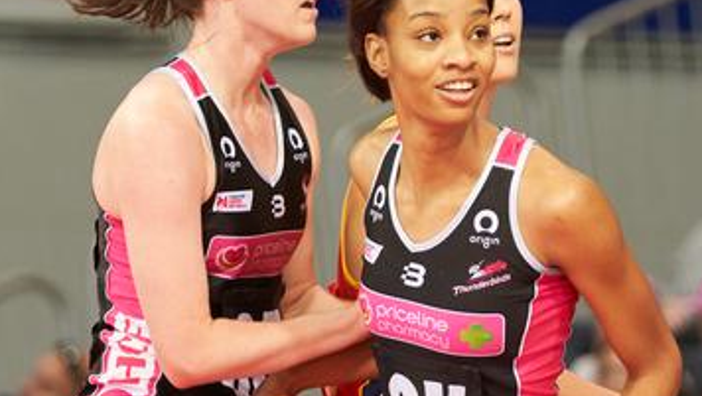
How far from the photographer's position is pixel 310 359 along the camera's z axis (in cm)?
912

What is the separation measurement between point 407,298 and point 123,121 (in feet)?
2.32

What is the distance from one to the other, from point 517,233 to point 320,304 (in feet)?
3.69

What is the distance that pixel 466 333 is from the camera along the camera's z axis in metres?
8.66

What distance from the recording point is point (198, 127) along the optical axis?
9124 mm

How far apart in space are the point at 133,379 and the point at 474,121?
0.91 metres

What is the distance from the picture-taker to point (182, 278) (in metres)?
8.94

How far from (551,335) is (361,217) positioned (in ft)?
2.90

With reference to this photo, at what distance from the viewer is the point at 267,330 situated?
8.99 metres

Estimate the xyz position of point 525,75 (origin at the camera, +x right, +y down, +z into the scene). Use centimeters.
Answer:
(73, -51, 2015)

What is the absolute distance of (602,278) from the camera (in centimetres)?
854

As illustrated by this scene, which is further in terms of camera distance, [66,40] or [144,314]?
[66,40]

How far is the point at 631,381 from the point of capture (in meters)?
8.67

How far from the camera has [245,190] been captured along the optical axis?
30.3ft

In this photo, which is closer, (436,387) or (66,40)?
(436,387)

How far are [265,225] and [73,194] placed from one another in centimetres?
1266

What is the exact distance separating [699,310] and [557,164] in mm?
10869

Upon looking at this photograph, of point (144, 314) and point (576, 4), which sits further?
point (576, 4)

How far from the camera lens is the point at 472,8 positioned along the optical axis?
8.76 m

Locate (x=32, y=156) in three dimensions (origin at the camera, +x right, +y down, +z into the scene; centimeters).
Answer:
(-146, -19, 2203)

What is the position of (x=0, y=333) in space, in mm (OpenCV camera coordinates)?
(-1559, 606, 21470)
